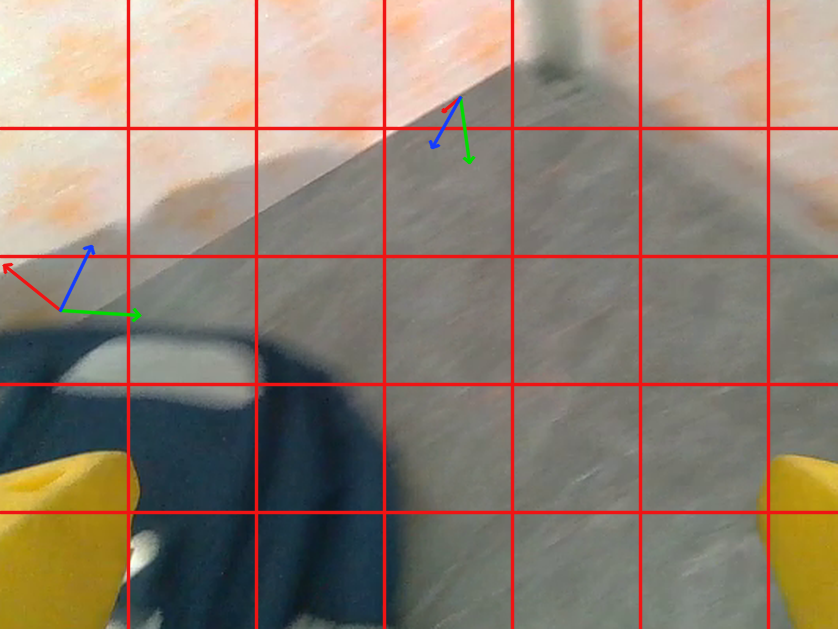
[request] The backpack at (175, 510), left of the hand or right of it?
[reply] Left
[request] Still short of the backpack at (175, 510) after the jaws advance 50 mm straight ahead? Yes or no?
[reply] Yes
